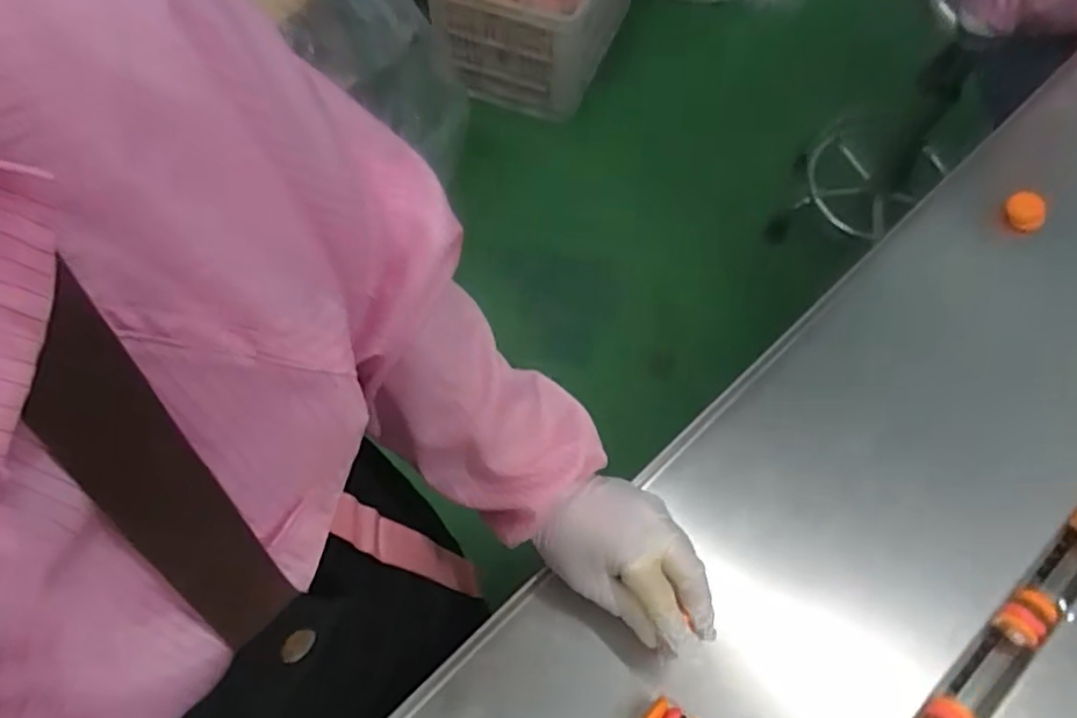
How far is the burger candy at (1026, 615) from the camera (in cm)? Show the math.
Endpoints: (1049, 595), (1007, 641)
Physical size: about 4.2 cm
Size in pixels = sqrt((1049 - 1007)^2 + (641 - 595)^2) = 62 px
Focal length: about 690 px
Depth = focal length * physical size / size in pixels = 690 * 4.2 / 62 = 46.7 cm
